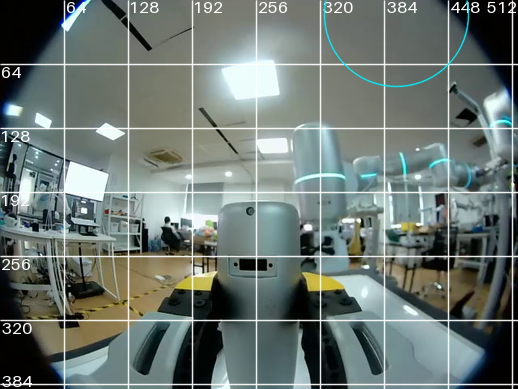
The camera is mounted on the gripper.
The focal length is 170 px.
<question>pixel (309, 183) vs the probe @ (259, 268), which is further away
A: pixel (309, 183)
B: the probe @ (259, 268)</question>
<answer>A</answer>
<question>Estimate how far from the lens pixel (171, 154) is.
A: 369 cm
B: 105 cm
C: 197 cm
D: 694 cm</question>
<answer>A</answer>
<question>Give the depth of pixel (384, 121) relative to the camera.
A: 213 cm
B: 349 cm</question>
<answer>A</answer>
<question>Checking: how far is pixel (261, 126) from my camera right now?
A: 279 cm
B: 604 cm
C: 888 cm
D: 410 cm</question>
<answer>A</answer>
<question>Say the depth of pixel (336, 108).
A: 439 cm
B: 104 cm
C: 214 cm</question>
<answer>C</answer>
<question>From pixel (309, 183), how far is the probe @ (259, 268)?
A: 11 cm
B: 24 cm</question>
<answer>B</answer>
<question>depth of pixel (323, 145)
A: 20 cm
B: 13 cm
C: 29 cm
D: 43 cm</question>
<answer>C</answer>
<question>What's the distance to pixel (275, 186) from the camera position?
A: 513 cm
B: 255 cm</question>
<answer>A</answer>
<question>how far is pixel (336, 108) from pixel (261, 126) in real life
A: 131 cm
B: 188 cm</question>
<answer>A</answer>
